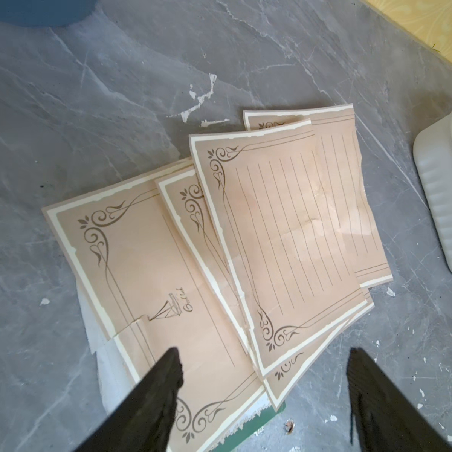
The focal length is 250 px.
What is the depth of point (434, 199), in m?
0.357
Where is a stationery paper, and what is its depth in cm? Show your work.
Location: (301, 294)
Opposite edges: (250, 132), (313, 339)
Apparent span = sqrt((313 - 250)^2 + (339 - 132)^2) = 216 px
Actual span: about 18.2 cm
Distance from the camera = focal length * actual span / apparent span = 250 * 18.2 / 216 = 21.1 cm
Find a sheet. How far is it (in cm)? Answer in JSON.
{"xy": [155, 303], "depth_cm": 18.1}
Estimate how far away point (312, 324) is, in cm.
22.3
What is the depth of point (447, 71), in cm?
47.3
